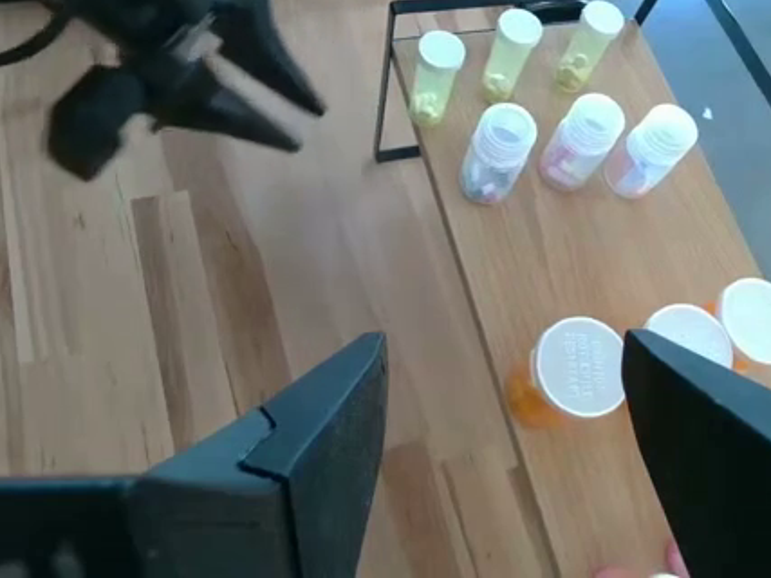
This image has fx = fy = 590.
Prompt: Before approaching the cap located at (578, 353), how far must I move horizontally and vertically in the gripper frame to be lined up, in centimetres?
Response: 4.3 to the right, then 8.1 down

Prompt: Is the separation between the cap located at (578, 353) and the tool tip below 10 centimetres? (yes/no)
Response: no

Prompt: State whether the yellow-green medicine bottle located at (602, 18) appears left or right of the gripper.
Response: right

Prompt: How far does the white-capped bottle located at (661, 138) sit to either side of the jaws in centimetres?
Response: 10.6 to the right

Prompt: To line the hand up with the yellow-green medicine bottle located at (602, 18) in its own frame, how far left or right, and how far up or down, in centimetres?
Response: 7.7 to the right, then 6.4 up

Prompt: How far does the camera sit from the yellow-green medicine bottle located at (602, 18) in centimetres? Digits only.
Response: 36.3

